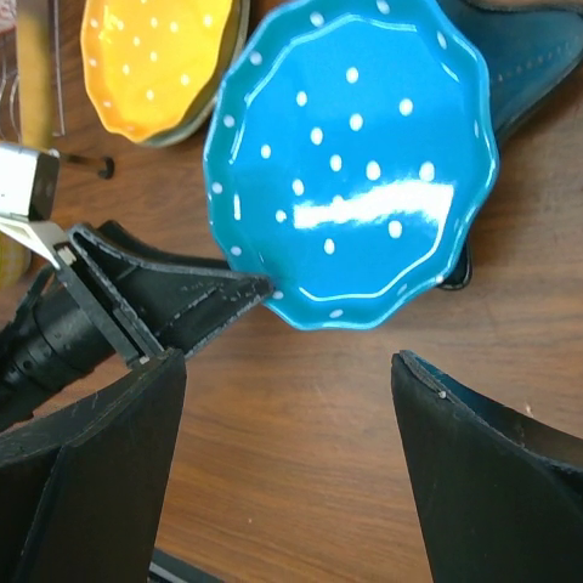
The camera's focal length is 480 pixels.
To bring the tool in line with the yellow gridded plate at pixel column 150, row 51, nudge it left.
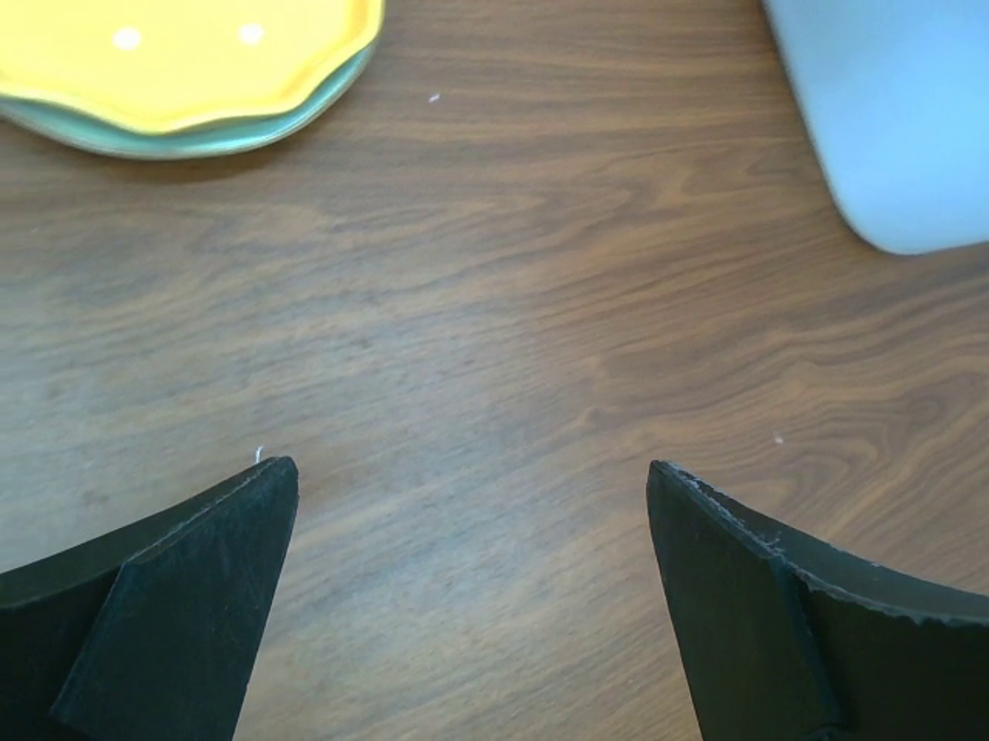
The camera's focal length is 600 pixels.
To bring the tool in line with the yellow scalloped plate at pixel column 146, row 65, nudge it left.
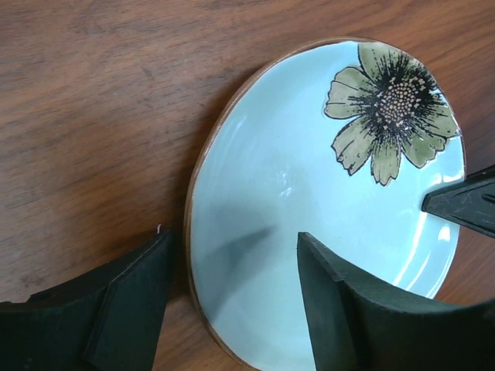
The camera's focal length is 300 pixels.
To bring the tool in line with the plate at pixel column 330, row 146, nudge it right.
